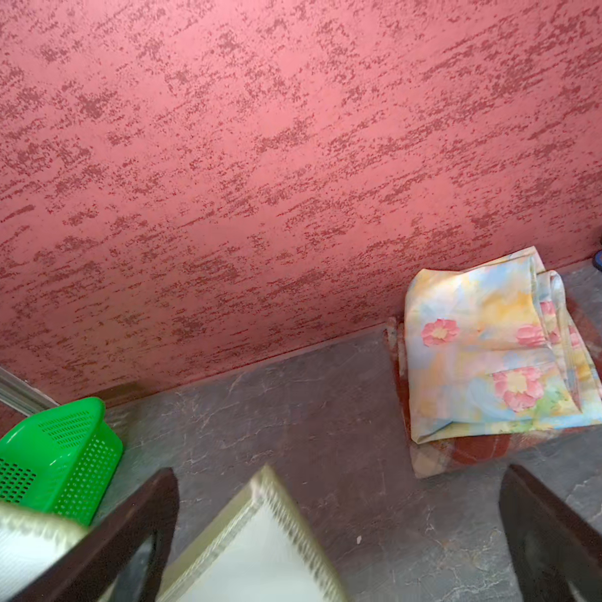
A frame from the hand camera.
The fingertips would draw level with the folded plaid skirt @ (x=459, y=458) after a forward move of 18.9 centimeters.
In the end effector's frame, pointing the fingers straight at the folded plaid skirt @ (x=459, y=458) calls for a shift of 13.8 centimeters right and 22.7 centimeters down.
